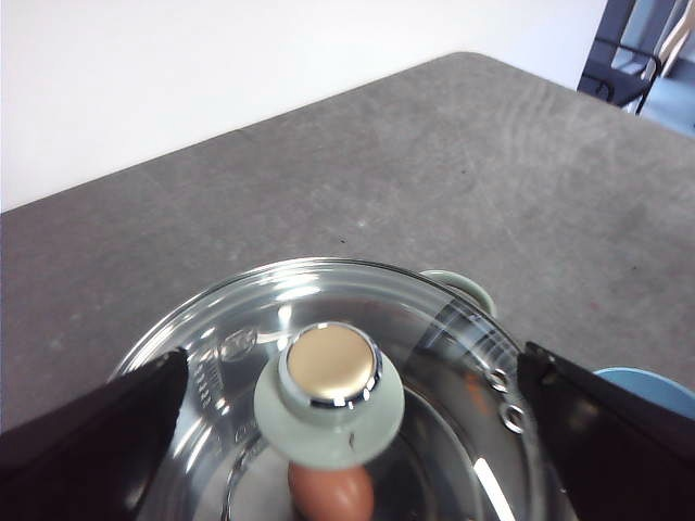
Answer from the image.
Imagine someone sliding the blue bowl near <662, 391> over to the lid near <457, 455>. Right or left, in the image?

Left

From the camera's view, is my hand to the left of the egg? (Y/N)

N

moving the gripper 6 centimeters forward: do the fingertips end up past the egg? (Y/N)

N

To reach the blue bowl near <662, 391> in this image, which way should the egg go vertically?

Up

